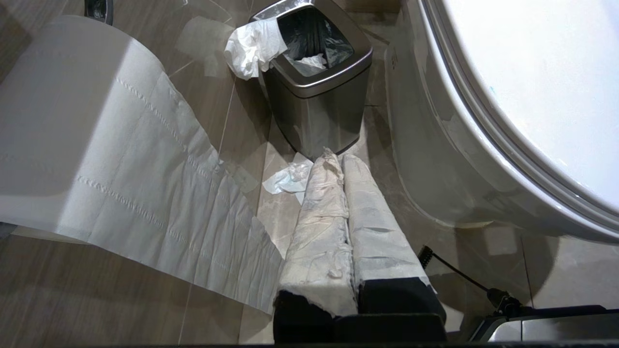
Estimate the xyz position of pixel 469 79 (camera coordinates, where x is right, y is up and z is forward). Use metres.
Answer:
(0.172, 0.108, 0.337)

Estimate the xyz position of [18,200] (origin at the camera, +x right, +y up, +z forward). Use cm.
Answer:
(-11.8, -0.9, 12.2)

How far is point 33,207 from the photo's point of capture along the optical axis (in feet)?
0.405

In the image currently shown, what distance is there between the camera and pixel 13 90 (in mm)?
135

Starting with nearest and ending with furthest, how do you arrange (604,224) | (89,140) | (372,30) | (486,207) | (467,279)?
(89,140) → (604,224) → (486,207) → (467,279) → (372,30)

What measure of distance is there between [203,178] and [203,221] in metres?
0.033

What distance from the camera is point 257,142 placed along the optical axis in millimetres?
724

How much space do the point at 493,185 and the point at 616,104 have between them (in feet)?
0.441

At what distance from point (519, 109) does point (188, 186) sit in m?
0.315

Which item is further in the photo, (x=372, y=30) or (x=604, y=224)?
(x=372, y=30)

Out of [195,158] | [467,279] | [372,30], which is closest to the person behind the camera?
[195,158]

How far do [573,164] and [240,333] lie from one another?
603 mm

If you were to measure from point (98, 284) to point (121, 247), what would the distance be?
0.136m

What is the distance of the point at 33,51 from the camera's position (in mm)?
143

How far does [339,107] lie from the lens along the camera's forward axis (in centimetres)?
60.1

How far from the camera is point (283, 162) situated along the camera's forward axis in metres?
0.791

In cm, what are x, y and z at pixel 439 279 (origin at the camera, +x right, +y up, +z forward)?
(27.1, -21.3, 65.6)

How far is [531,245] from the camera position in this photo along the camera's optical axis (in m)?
0.669

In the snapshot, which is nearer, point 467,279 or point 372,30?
point 467,279

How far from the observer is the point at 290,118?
2.082 feet

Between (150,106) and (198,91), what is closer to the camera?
(150,106)

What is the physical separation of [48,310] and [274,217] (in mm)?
528

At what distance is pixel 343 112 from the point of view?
622 mm
